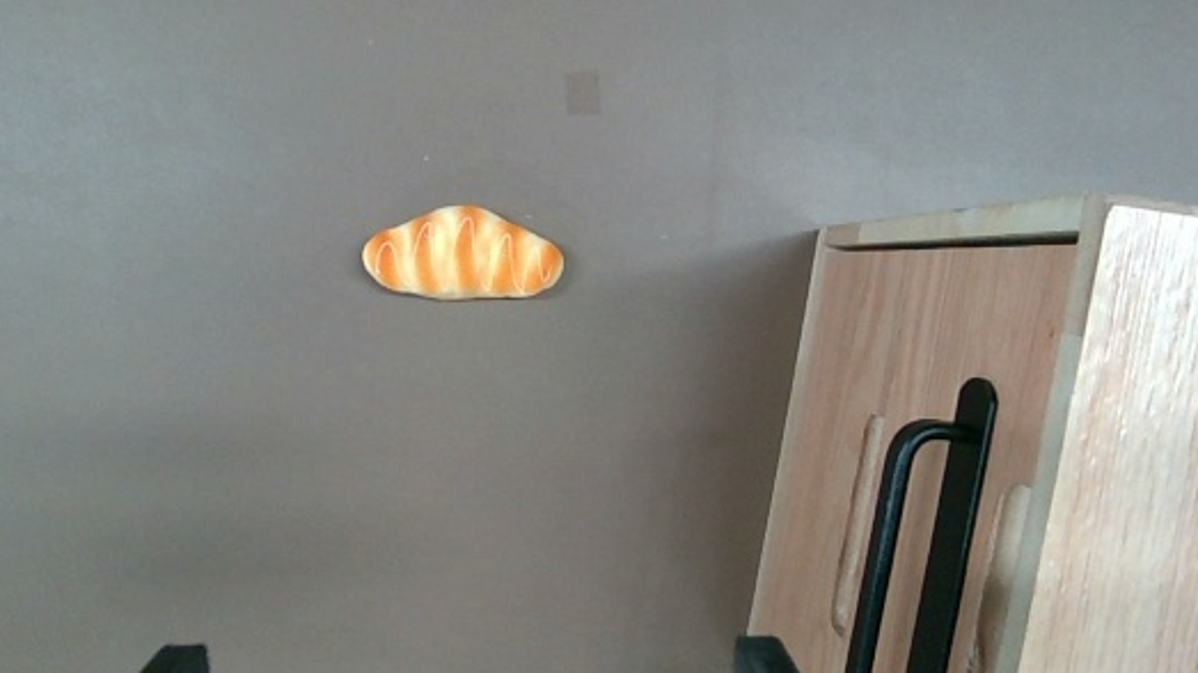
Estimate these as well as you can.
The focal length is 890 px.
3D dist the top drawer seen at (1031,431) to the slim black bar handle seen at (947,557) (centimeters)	7
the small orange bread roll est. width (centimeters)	6
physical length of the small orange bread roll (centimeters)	13
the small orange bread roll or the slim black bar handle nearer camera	slim black bar handle
